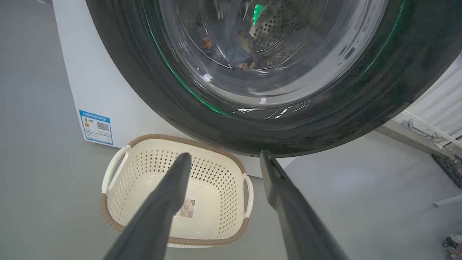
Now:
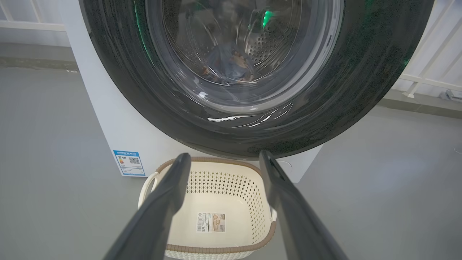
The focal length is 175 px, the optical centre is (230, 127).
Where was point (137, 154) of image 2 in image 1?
[108, 119]
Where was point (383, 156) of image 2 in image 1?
[347, 167]
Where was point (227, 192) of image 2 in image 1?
[201, 178]
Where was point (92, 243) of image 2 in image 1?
[39, 213]
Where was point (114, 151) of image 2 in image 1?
[80, 112]
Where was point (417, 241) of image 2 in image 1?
[362, 249]
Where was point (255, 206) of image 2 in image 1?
[227, 197]
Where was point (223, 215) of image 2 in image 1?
[193, 201]
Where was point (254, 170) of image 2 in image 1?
[234, 162]
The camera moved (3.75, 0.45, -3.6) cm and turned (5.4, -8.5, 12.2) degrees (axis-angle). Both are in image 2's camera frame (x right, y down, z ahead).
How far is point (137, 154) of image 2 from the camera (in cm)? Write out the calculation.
In image 1: (108, 119)
Lens distortion: small
Without the rotation = (108, 119) rotated by (-5.4, 8.5, -12.2) degrees = (145, 157)
Parallax in x = 145 − 137 = 8 px, too small to triangulate
Estimated depth ≈ 47.9 cm
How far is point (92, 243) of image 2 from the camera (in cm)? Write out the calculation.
In image 1: (39, 213)
Lens distortion: too large to triangulate
Estimated depth ≈ 40.8 cm
